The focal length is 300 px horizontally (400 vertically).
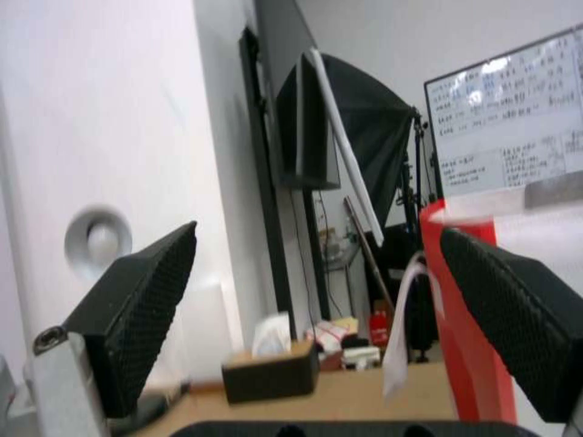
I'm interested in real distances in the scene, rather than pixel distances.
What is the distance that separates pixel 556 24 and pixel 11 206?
10.584 ft

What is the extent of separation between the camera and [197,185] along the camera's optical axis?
33.68 inches

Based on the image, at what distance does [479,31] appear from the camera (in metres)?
2.215

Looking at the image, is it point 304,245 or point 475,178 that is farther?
point 475,178

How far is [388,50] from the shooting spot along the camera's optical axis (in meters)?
2.442

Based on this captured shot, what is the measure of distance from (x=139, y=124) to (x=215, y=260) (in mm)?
402

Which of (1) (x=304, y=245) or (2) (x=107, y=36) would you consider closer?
(2) (x=107, y=36)

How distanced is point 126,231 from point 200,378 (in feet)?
1.360

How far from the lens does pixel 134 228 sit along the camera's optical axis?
36.18 inches

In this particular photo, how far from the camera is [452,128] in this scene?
7.152ft

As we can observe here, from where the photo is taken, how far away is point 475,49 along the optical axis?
222.8 centimetres

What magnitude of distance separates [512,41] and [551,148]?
658 mm

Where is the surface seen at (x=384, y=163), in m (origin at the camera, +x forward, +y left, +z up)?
(1.236, -0.390, 0.170)

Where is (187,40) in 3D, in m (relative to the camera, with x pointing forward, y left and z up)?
(0.855, 0.307, 0.388)

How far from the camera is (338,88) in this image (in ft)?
4.071

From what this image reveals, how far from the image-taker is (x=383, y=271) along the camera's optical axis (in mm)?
2645

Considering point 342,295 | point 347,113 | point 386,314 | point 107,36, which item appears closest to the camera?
point 107,36

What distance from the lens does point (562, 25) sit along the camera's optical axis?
2048 mm

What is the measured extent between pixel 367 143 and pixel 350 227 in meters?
1.490

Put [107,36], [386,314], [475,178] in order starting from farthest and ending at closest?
[386,314] → [475,178] → [107,36]

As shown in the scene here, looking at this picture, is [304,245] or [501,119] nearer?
[304,245]

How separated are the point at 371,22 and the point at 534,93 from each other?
1.259m

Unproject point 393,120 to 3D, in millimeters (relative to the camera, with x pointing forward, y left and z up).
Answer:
(1272, -445, 316)
